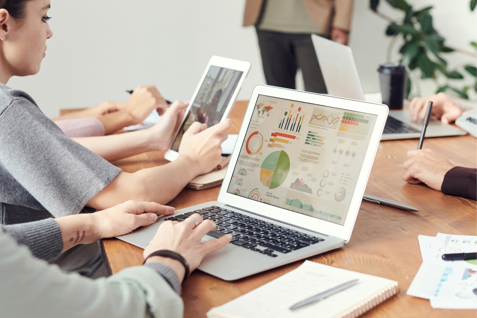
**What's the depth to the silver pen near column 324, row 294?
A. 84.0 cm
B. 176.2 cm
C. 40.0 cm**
A.

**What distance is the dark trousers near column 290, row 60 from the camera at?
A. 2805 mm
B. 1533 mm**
A.

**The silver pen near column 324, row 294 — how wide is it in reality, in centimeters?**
0.8 cm

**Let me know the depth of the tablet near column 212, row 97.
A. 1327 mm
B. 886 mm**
A.

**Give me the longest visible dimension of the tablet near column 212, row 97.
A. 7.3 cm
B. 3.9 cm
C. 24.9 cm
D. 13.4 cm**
C.

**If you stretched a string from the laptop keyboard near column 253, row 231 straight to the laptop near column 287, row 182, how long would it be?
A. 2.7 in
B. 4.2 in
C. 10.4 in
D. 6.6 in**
B.

